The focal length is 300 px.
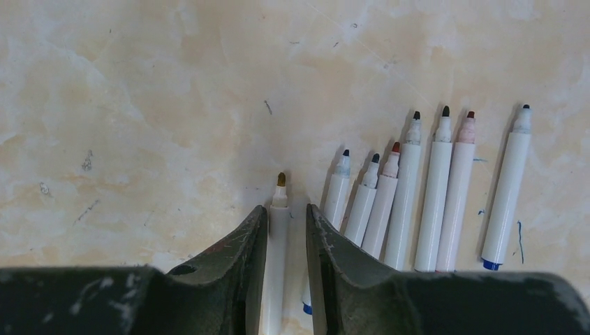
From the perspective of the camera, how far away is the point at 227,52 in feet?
0.463

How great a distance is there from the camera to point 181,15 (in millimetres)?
138

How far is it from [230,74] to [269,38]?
0.082 ft

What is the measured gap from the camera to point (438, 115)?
0.491ft

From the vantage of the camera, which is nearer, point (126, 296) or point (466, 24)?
point (126, 296)

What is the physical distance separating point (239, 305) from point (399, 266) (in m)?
0.102

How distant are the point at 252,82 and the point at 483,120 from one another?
0.382 ft

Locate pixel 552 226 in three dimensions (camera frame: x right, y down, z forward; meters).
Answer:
(0.139, 0.032, 0.160)

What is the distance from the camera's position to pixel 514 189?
5.87 inches

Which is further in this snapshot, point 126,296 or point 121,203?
point 121,203

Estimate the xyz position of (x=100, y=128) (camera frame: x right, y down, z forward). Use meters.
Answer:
(-0.093, -0.019, 0.143)

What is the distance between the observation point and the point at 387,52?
0.475 feet

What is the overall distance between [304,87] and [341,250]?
84 mm

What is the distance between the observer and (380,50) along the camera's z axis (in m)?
0.144

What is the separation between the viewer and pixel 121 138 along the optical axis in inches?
5.66

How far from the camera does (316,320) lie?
98 mm

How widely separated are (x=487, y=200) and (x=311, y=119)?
0.331ft

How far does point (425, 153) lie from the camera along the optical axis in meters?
0.152

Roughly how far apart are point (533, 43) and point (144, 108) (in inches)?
7.57

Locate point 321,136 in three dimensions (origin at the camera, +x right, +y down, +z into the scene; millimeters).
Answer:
(13, -15, 148)

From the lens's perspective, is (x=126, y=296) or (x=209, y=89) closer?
(x=126, y=296)
